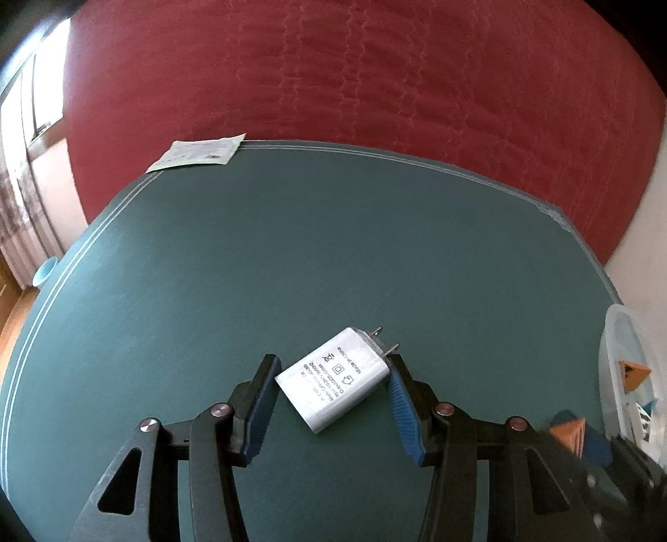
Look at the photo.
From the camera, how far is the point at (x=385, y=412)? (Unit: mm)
124 mm

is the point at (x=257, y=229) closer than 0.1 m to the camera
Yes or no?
No

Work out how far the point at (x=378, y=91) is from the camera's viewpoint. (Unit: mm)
319 mm

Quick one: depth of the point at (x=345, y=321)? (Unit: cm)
16.8 cm

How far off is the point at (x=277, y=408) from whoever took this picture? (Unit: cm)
12.0 cm

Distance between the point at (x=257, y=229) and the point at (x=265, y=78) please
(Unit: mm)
303 mm

